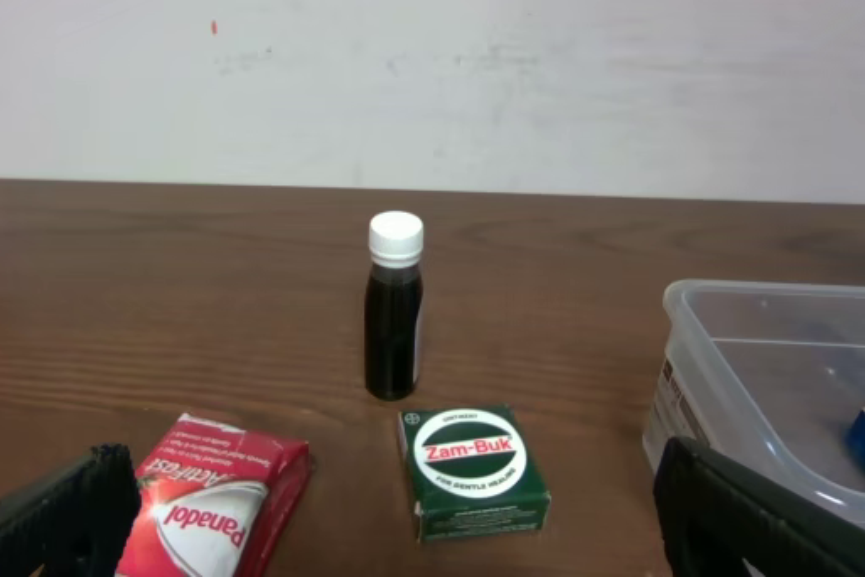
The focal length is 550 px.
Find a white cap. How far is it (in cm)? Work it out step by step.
Pixel: (397, 230)
Edges: (396, 211), (396, 267)
Span in pixels = 267 - 211 = 56 px
Real span: about 3.1 cm
Distance from the camera = focal length * real span / span in pixels = 550 * 3.1 / 56 = 30.4 cm
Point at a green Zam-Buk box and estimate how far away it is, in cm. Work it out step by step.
Pixel: (483, 495)
Edges: (408, 477), (534, 464)
Span in pixels = sqrt((534 - 408)^2 + (477 - 464)^2) = 127 px
Real span: about 6.3 cm
Distance from the camera = focal length * real span / span in pixels = 550 * 6.3 / 127 = 27.3 cm
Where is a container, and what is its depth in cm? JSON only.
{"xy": [789, 355], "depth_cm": 28.4}
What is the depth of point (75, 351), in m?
0.380
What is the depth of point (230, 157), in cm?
61.4
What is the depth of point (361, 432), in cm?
32.2
